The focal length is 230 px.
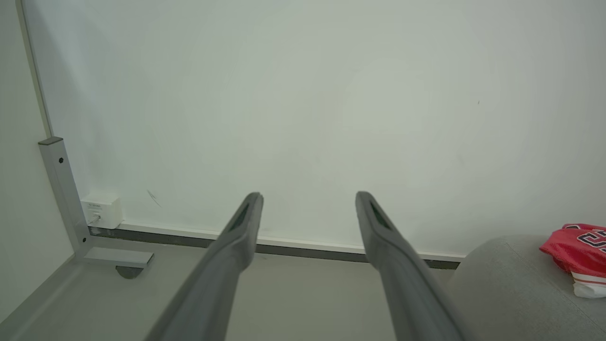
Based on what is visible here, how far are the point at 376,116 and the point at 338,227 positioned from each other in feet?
1.196

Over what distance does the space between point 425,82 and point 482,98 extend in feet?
0.557

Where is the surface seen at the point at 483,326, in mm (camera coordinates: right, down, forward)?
(391, 316, 483)

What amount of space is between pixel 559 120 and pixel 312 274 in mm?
857

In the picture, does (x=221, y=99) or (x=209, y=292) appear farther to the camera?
(x=221, y=99)

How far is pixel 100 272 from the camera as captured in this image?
2.003ft

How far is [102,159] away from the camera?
0.616m

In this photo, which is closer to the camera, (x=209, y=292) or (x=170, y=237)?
(x=209, y=292)

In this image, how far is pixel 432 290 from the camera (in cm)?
6.0

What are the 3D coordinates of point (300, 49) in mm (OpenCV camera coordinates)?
(-7, -304, 527)

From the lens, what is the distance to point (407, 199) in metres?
0.721

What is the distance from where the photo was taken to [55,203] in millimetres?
486

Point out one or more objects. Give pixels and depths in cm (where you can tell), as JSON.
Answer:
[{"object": "sofa", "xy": [502, 284], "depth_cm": 46.6}, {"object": "jersey", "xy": [580, 249]}]

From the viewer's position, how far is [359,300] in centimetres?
68.6

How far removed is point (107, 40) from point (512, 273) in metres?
1.016

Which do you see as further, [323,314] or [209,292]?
[323,314]

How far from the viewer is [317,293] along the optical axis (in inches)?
26.82

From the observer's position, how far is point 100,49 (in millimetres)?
503
